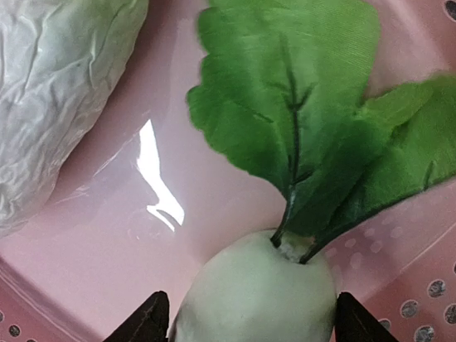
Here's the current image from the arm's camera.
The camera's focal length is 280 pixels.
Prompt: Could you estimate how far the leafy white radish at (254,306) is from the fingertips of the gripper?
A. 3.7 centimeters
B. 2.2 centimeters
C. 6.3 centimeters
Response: B.

